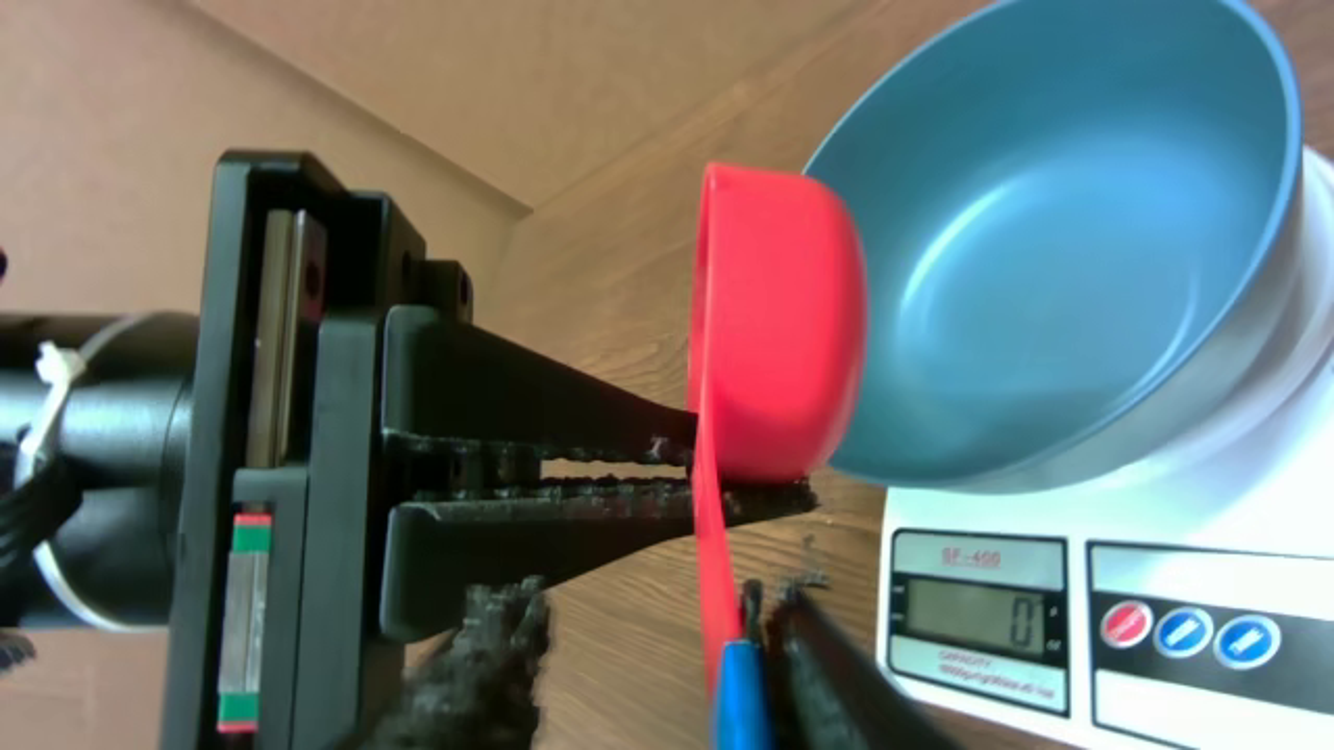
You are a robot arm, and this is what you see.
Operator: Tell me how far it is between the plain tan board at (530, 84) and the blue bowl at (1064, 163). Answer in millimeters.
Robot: 551 mm
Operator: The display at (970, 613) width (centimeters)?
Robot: 2.0 cm
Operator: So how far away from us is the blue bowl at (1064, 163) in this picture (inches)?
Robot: 9.8 in
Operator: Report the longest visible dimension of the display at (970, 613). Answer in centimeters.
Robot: 4.8 cm
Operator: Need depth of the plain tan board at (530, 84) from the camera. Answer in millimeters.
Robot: 674 mm
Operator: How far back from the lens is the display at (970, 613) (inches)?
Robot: 9.6 in
